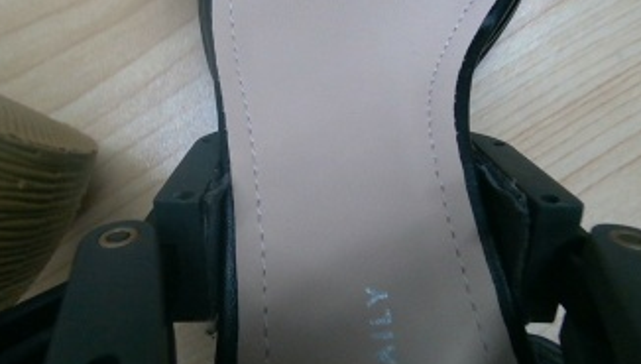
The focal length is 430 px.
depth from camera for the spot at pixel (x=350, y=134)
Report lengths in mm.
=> 89 millimeters
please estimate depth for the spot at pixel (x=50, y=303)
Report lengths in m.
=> 0.069 meters
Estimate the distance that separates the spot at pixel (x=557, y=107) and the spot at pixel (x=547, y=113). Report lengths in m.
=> 0.003 meters
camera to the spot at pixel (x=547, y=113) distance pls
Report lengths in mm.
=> 119 millimeters
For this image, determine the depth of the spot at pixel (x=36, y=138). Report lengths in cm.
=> 7.8 centimeters
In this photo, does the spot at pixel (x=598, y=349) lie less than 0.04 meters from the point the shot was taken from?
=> nope
